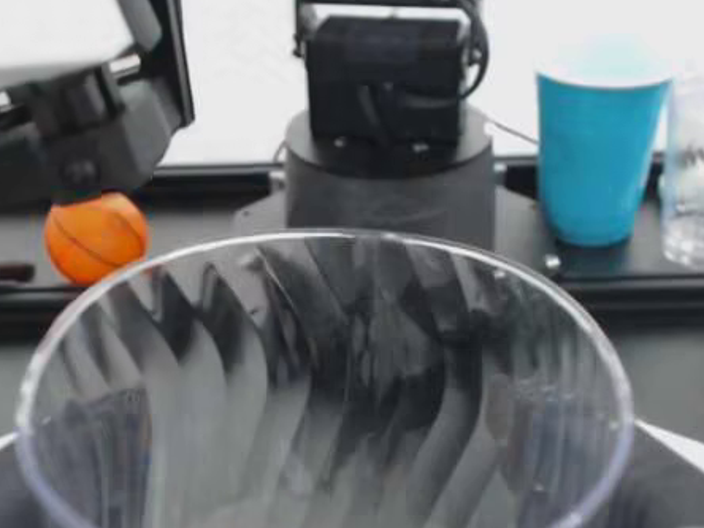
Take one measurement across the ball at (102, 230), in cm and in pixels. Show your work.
Actual span ≈ 6.3 cm
Edge pixels: (50, 256), (141, 211)
Apparent span = sqrt((141 - 50)^2 + (256 - 211)^2) = 102 px
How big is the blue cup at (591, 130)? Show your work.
Actual span ≈ 12.5 cm
Edge pixels: (565, 241), (611, 46)
Apparent span = sqrt((611 - 565)^2 + (241 - 46)^2) = 200 px
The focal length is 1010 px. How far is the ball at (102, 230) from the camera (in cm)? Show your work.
Depth = focal length * actual span / apparent span = 1010 * 6.3 / 102 = 62.4 cm
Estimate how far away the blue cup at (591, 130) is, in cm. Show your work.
Depth = focal length * actual span / apparent span = 1010 * 12.5 / 200 = 63.1 cm
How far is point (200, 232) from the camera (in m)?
0.700
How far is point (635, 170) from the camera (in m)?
0.630
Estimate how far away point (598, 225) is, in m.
0.650
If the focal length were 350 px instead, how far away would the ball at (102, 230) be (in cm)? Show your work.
Depth = focal length * actual span / apparent span = 350 * 6.3 / 102 = 21.6 cm
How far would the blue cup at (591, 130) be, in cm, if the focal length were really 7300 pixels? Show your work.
Depth = focal length * actual span / apparent span = 7300 * 12.5 / 200 = 456.2 cm
